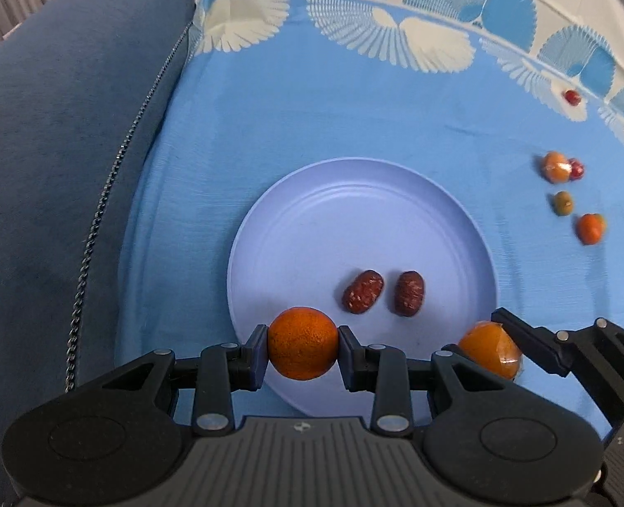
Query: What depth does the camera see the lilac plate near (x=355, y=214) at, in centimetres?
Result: 23.7cm.
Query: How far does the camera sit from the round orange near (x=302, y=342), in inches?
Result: 4.9in.
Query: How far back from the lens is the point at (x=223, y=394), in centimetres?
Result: 7.0cm.
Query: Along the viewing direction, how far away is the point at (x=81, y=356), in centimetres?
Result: 14.8cm.
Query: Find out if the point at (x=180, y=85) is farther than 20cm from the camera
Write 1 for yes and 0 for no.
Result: 1
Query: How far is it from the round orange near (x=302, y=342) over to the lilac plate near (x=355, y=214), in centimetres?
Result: 13.7cm.
